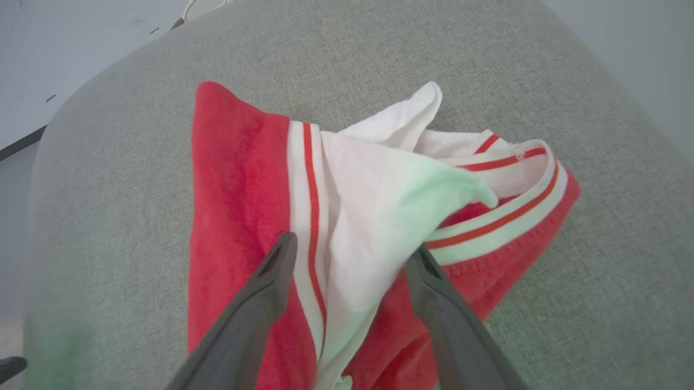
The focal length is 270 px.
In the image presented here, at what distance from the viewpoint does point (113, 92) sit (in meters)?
0.26

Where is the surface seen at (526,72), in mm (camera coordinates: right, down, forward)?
(124, -82, 178)

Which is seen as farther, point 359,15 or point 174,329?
point 359,15

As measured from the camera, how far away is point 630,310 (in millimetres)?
122

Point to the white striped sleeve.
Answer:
(374, 206)

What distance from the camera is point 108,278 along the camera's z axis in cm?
18.0

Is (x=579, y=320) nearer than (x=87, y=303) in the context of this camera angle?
Yes

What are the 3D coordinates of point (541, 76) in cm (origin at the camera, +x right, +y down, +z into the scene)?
(13.1, -7.8, 17.4)

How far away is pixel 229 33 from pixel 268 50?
0.06 metres

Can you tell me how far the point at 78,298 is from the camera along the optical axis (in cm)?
18.1

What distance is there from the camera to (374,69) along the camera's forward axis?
213 millimetres

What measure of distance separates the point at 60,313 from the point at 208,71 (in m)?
0.22

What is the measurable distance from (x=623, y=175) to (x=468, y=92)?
0.10 metres

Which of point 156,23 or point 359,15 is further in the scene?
point 156,23

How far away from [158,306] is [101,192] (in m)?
0.12

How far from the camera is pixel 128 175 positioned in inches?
8.27

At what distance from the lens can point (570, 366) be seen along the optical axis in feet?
0.39

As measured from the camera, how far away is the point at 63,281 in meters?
0.19
